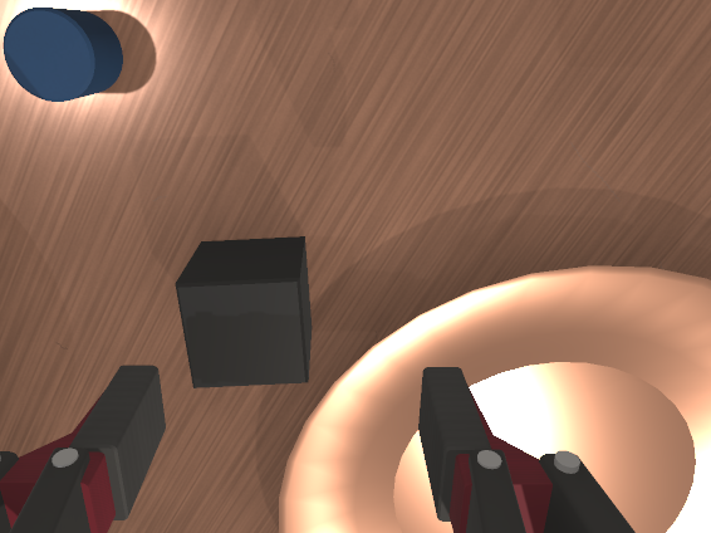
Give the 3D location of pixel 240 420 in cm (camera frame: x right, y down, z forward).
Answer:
(-4.7, 6.2, 22.2)

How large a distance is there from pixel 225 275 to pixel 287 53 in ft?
0.234

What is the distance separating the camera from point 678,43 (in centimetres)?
17.2

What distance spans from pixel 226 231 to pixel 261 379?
0.174 ft

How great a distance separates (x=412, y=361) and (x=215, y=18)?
0.425ft

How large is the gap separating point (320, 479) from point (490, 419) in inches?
2.78

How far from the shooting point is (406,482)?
23.2 cm

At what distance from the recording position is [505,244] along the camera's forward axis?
196 millimetres

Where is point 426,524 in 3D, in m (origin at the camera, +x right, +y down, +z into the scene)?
(0.030, 0.112, 0.242)

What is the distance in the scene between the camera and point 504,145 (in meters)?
0.182

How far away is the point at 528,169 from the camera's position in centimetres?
18.6

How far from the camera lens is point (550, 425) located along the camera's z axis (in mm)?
223

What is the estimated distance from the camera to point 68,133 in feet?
0.571

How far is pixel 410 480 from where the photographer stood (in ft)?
0.761
